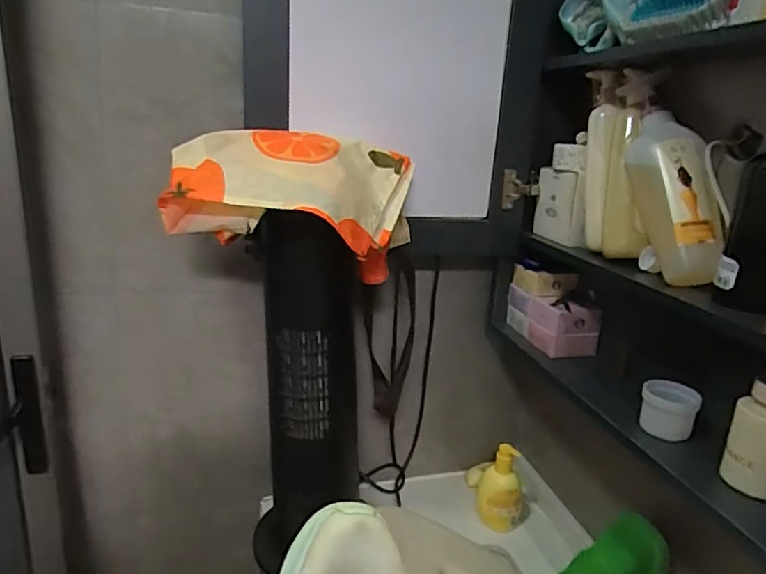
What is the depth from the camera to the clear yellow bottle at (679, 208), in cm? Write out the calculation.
Edges: (656, 108), (690, 286)
Real span across the view ≈ 21.2 cm
Span in pixels = sqrt((690 - 656)^2 + (286 - 108)^2) = 181 px
Focal length ≈ 550 px
Distance = focal length * real span / span in pixels = 550 * 21.2 / 181 = 64.4 cm
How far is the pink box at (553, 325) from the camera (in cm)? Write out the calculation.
Edges: (506, 312), (598, 340)
Real span across the view ≈ 15.3 cm
Span in pixels = sqrt((598 - 506)^2 + (340 - 312)^2) = 96 px
Distance = focal length * real span / span in pixels = 550 * 15.3 / 96 = 87.7 cm
